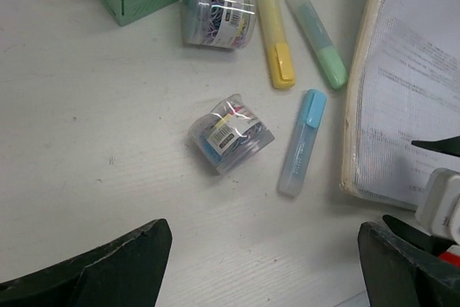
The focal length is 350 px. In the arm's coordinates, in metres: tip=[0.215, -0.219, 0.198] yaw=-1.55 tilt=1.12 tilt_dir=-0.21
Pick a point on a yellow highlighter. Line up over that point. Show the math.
Yellow highlighter: pixel (277, 47)
Going straight down, the gripper lands at: (184, 241)
Gap right in the picture ≈ 0.078 m
Gap up in the picture ≈ 0.197 m
Picture right, in the arm's axes = (cos(yaw), sin(yaw)) = (cos(-1.55), sin(-1.55)) = (0.021, -1.000)
Picture up, in the arm's axes = (-sin(yaw), cos(yaw)) = (1.000, 0.021)
Move = gap right * picture right + gap up * picture up = 0.078 * (0.021, -1.000) + 0.197 * (1.000, 0.021) = (0.199, -0.074) m
New position = tip + move = (0.215, -0.219) + (0.199, -0.074) = (0.414, -0.293) m
Distance to move = sqrt(0.199^2 + (-0.074)^2) = 0.212 m
Lined up to begin with (within 0.02 m)? 0.212 >= 0.02, so no
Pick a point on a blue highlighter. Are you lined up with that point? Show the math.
Blue highlighter: pixel (293, 176)
Going straight down, the gripper lands at: (184, 241)
Gap right in the picture ≈ 0.102 m
Gap up in the picture ≈ 0.066 m
Picture right, in the arm's axes = (cos(yaw), sin(yaw)) = (cos(-1.55), sin(-1.55)) = (0.021, -1.000)
Picture up, in the arm's axes = (-sin(yaw), cos(yaw)) = (1.000, 0.021)
Move = gap right * picture right + gap up * picture up = 0.102 * (0.021, -1.000) + 0.066 * (1.000, 0.021) = (0.068, -0.101) m
New position = tip + move = (0.215, -0.219) + (0.068, -0.101) = (0.283, -0.320) m
Distance to move = sqrt(0.068^2 + (-0.101)^2) = 0.122 m
Lined up (within 0.02 m)? 0.122 >= 0.02, so no
